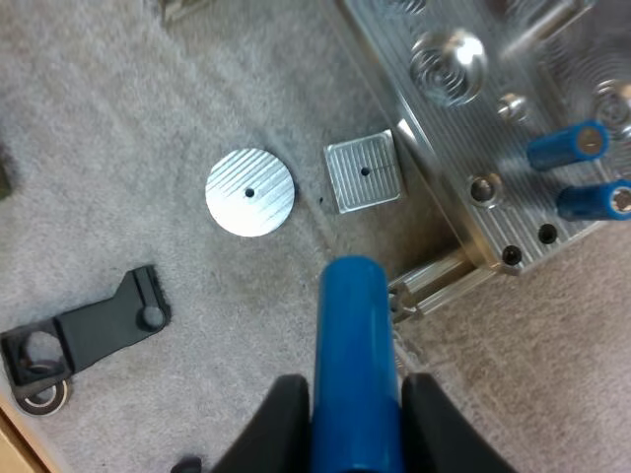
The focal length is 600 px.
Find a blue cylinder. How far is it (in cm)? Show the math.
Pixel: (584, 142)
Opposite edges: (563, 129), (572, 162)
Apparent size = sqrt((572 - 563)^2 + (162 - 129)^2) = 34 px
True size ≈ 1.6 cm
Depth = focal length * true size / apparent size = 600 * 1.6 / 34 = 28.2 cm
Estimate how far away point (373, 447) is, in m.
0.092
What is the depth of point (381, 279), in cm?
13.1
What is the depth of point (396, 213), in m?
0.369
